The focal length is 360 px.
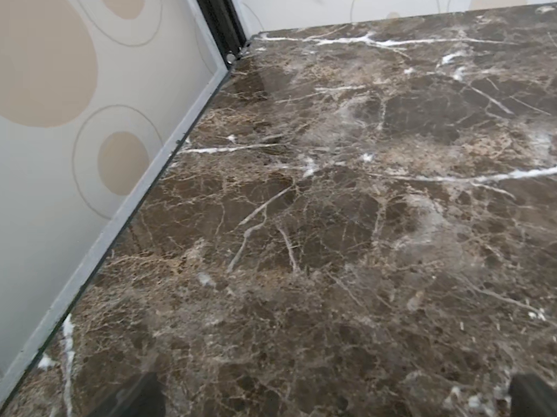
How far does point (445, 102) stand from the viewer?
258 mm

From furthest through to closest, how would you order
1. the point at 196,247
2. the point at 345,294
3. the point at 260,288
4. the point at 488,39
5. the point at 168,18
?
the point at 168,18
the point at 488,39
the point at 196,247
the point at 260,288
the point at 345,294

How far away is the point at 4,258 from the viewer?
0.294 meters

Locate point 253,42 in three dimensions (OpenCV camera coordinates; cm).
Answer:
(-2.7, -18.3, 42.2)

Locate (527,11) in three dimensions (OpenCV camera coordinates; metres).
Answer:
(0.231, -0.172, 0.296)

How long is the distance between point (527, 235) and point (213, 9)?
1.329ft

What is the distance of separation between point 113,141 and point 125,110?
0.102ft

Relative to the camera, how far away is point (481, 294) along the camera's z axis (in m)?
0.169

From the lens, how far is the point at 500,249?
0.178m

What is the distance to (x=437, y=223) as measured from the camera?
0.655 ft

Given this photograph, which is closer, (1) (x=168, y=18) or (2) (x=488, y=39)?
(2) (x=488, y=39)

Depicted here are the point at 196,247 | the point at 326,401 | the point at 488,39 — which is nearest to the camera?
the point at 326,401

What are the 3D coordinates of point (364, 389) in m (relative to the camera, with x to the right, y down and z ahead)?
(0.040, 0.077, 0.165)

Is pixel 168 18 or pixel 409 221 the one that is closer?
pixel 409 221

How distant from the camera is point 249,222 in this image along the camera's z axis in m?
0.249

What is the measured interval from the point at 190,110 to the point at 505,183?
0.344 metres

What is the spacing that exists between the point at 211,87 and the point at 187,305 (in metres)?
0.303

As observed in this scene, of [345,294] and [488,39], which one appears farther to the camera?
[488,39]

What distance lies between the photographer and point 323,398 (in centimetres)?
16.9

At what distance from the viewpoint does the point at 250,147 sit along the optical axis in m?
0.297

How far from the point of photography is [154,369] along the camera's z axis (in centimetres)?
20.8

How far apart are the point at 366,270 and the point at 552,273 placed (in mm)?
93

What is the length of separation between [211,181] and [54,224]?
133 mm
